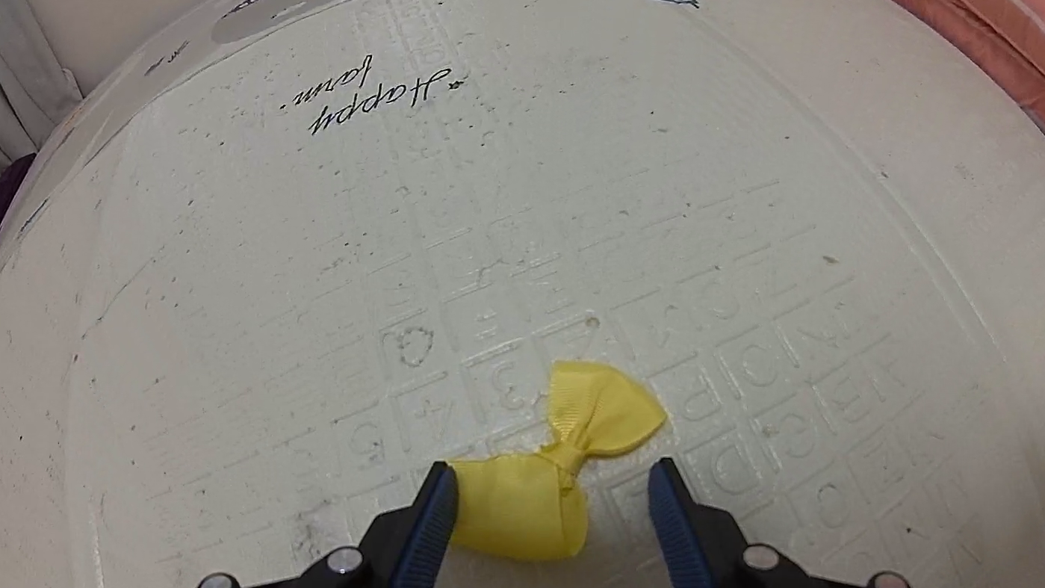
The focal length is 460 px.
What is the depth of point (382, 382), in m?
0.14
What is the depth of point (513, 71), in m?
0.20
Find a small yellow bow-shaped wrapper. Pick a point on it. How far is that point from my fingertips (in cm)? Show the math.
Where the fingertips would meet: pixel (552, 477), depth: about 13.1 cm
Small yellow bow-shaped wrapper: pixel (523, 505), depth: about 11.0 cm
Forward = object depth - fingertip depth = 11.0 - 13.1 = -2.1 cm
Right of the fingertips: about -0.7 cm
Down from the fingertips: about 0.2 cm
Straight-line distance = sqrt(forward^2 + right^2 + down^2) = sqrt((-2.1)^2 + (-0.7)^2 + 0.2^2) = 2.2 cm
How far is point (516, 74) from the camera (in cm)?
20.1
